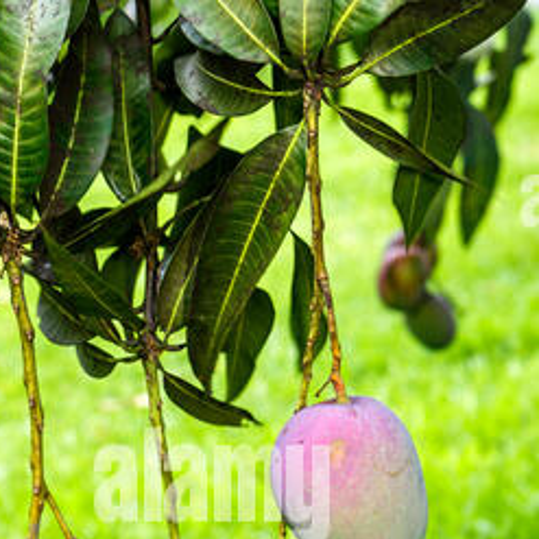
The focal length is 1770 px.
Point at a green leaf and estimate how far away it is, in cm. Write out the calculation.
Pixel: (243, 241)
Edge pixels: (195, 372), (300, 125)
Apparent span = √((300 - 195)² + (372 - 125)²) = 268 px
Actual span ≈ 15.5 cm
Distance from the camera = focal length × actual span / apparent span = 1770 × 15.5 / 268 = 102.4 cm
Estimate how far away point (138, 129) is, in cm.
108.8
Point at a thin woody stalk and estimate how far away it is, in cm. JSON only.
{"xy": [317, 313], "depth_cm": 99.6}
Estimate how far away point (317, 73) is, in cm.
102.7
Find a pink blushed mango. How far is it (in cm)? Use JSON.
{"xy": [352, 492], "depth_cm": 97.9}
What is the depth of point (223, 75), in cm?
105.0
